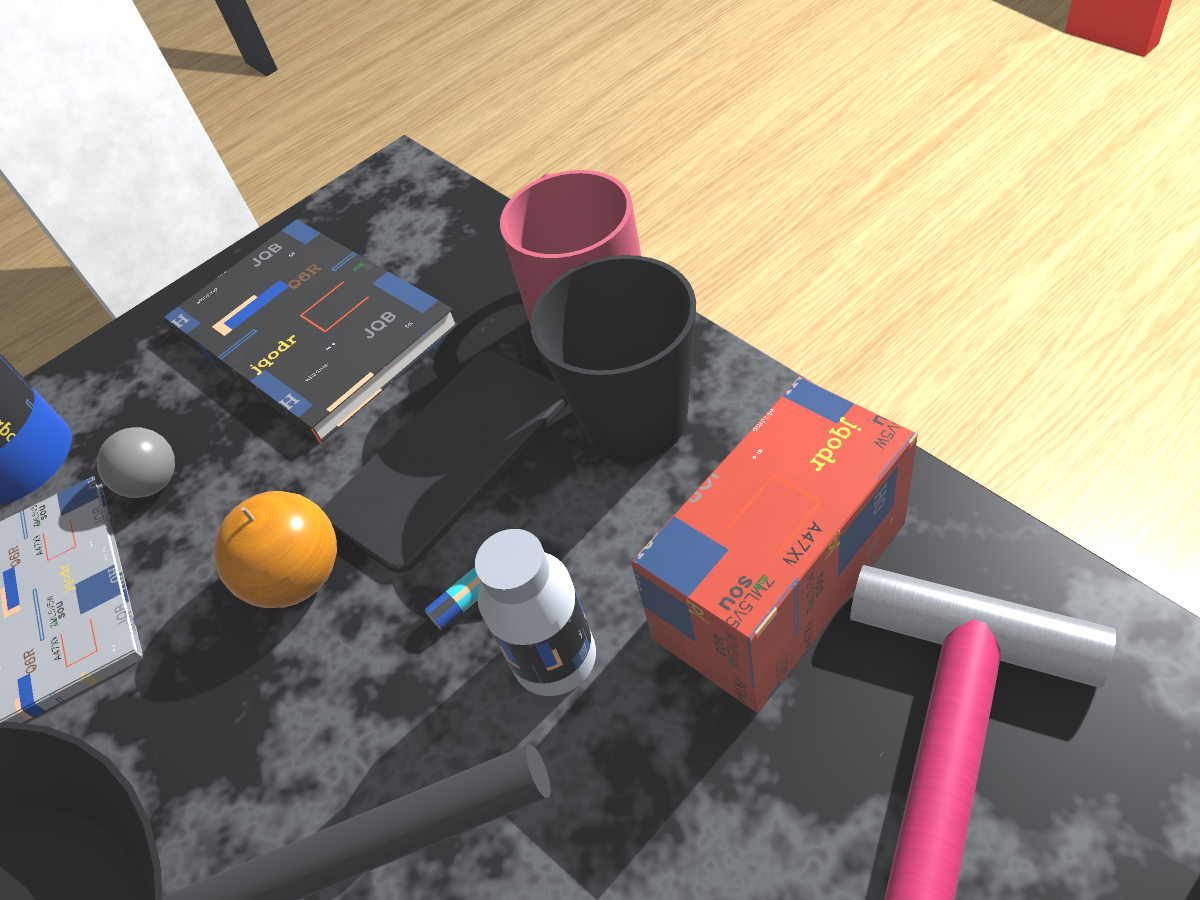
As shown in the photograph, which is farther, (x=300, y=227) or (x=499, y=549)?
(x=300, y=227)

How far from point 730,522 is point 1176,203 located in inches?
70.24

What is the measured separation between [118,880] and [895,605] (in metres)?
0.382

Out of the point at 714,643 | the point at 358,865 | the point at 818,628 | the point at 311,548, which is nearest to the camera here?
the point at 358,865

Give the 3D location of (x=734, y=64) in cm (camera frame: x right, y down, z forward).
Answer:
(32.3, -92.7, 233.1)

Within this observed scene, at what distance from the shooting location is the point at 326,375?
61.7cm

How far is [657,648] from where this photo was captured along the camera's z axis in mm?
481

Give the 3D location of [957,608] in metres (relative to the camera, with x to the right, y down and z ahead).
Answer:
(0.162, 0.072, 0.439)

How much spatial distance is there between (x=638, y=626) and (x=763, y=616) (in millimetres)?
105

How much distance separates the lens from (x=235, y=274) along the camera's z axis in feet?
2.285

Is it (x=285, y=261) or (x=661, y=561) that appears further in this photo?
(x=285, y=261)

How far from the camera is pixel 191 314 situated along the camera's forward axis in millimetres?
677

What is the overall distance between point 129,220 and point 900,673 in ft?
5.715

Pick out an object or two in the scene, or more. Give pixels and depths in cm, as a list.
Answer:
- bottle [534, 613]: 41.9 cm
- cup [618, 333]: 56.1 cm

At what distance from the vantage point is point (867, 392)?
5.444ft

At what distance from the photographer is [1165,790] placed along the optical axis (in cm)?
40.3

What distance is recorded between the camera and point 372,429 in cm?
60.3

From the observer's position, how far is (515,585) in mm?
406
